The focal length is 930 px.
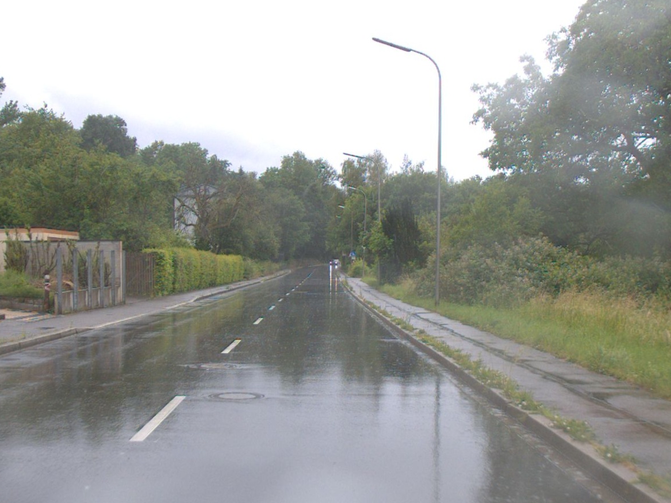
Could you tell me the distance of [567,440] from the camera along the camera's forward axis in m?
7.93

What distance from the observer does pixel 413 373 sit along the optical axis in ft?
193

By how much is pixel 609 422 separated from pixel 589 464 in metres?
1.20

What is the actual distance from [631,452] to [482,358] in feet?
22.7

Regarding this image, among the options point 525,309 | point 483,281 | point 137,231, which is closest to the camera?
point 525,309

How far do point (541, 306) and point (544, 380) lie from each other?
11.9 metres

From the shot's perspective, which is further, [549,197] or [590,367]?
[549,197]

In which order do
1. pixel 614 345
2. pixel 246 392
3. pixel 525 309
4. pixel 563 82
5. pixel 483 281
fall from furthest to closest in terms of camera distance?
1. pixel 563 82
2. pixel 483 281
3. pixel 525 309
4. pixel 614 345
5. pixel 246 392

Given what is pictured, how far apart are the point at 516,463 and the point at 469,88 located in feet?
113

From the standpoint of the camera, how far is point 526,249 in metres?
31.2

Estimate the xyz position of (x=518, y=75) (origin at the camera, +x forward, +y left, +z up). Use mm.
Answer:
(41199, -8064, 7414)

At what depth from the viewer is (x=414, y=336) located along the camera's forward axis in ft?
66.3

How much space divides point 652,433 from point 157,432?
4.49 meters

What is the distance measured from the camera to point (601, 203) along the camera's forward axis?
129ft

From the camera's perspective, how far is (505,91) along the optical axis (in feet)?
135

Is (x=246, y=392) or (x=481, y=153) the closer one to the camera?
(x=246, y=392)

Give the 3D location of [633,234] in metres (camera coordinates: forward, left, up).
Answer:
(37.97, -12.13, 0.64)

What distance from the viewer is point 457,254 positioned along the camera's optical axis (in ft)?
132

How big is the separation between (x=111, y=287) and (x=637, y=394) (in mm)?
27216

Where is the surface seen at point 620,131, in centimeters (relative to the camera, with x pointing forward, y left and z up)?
(3839, -1171, 470)

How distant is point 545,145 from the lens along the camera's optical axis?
118ft

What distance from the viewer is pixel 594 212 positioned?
38.5 meters
